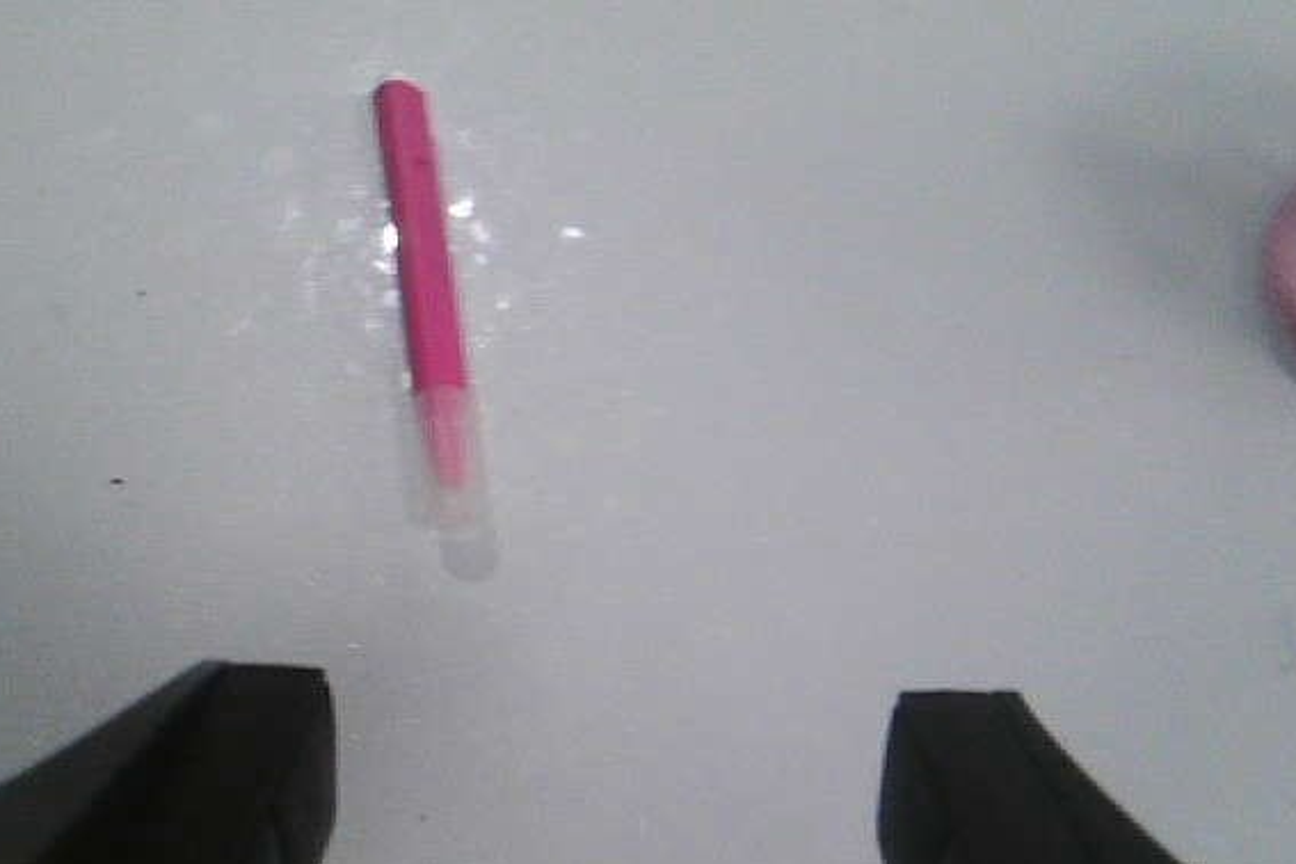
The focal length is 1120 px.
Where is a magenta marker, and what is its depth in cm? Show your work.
Position in the image: (405, 138)
Edges: (399, 79), (459, 521)
Span in the image = √((459 − 399)² + (521 − 79)²) = 446 px
Physical span ≈ 12.8 cm
Distance = focal length × physical span / span in the image = 1120 × 12.8 / 446 = 32.1 cm
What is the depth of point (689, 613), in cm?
29.5
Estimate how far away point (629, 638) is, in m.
0.293
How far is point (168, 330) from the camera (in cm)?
31.3
